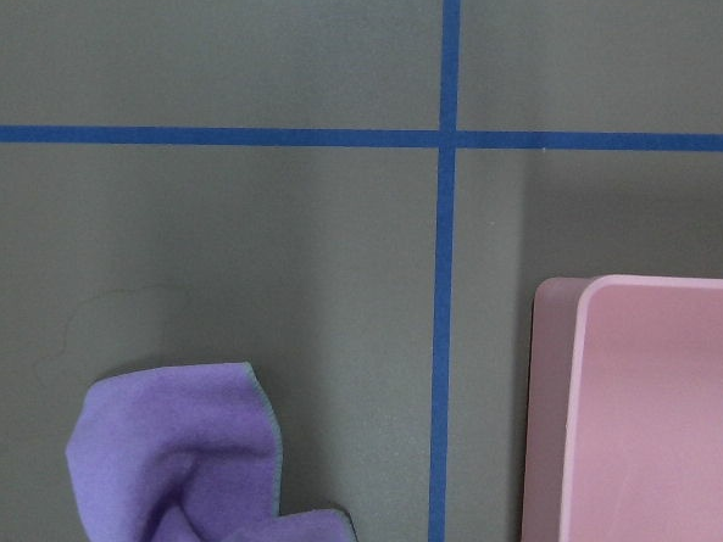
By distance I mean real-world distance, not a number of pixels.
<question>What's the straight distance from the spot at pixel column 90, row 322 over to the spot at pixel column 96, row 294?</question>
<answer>18 millimeters.</answer>
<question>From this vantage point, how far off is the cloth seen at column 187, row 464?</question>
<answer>323 millimeters.</answer>
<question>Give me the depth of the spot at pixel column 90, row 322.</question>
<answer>346 millimeters.</answer>
